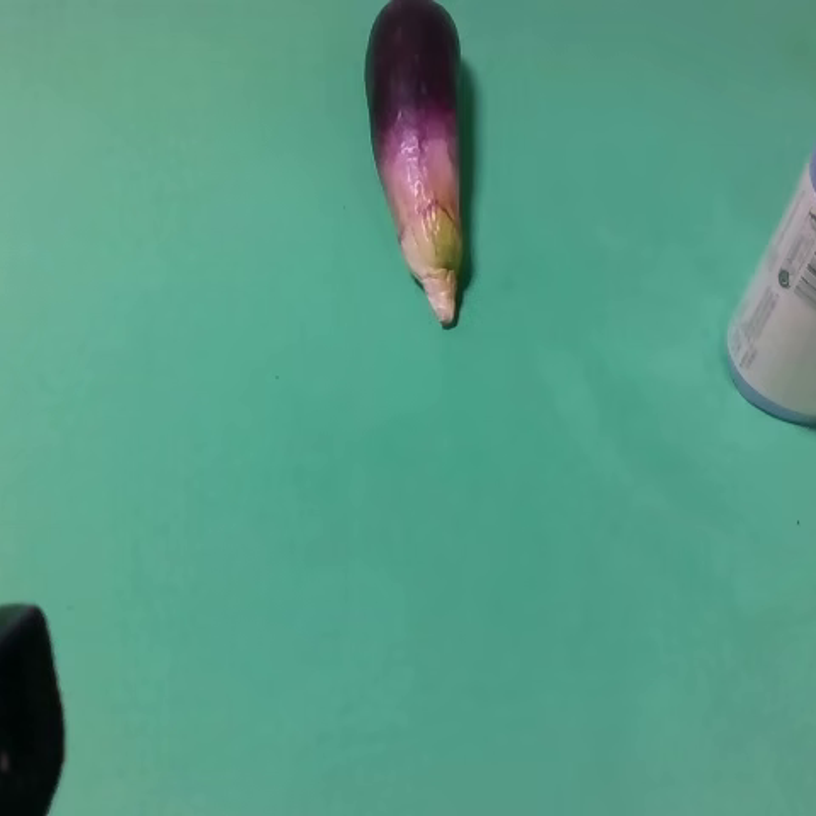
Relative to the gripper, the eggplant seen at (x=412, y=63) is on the left.
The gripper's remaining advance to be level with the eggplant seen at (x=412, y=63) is 373 millimetres.
